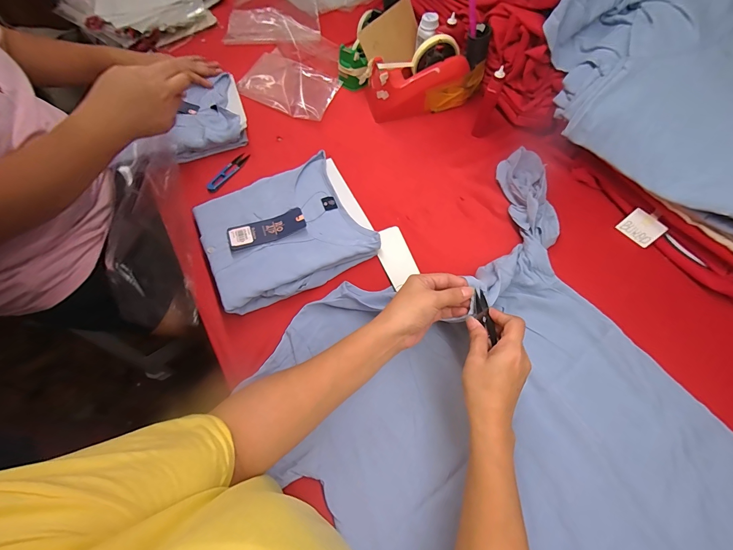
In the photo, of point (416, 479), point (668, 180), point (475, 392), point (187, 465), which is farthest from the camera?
point (668, 180)

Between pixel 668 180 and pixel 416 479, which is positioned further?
pixel 668 180

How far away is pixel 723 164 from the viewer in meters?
0.402

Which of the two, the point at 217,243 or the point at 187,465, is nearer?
the point at 187,465

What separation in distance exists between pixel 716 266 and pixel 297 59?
0.823 meters

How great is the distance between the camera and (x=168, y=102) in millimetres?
465

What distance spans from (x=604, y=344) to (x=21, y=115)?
3.234 feet

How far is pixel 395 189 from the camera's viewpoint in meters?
0.574

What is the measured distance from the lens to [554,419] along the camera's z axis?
423 mm

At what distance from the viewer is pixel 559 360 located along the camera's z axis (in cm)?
44.7

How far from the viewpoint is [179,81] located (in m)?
0.471

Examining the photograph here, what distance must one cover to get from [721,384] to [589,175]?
0.364 m

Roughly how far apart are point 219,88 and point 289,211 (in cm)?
38.3

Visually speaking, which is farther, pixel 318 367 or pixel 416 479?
pixel 416 479

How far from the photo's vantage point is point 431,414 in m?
0.429

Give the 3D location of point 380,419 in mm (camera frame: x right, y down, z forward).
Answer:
(19, 193, 426)

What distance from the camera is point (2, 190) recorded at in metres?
0.420

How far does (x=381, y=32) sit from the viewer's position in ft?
2.108

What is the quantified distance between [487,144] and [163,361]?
1.283m

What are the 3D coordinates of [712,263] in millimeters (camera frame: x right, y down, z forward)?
(515, -17, 475)

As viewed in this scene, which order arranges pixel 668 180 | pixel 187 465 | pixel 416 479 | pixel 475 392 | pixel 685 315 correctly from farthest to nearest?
pixel 685 315 > pixel 668 180 > pixel 416 479 > pixel 475 392 > pixel 187 465

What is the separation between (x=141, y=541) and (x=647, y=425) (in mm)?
540

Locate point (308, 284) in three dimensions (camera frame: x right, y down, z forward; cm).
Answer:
(-9.0, 1.4, 49.2)
